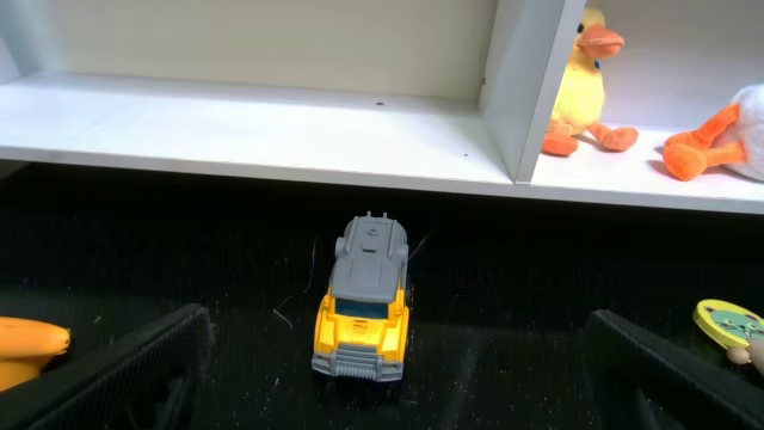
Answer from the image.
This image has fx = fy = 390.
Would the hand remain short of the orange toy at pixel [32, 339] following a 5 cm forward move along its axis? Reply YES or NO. YES
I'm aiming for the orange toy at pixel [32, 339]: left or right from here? left
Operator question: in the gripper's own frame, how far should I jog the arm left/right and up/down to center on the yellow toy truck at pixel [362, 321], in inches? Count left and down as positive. [+0.6, +3.5]
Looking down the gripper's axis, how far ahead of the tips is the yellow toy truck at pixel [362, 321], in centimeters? 11.0
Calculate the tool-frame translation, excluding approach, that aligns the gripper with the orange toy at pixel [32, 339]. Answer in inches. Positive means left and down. [+8.7, +4.0]
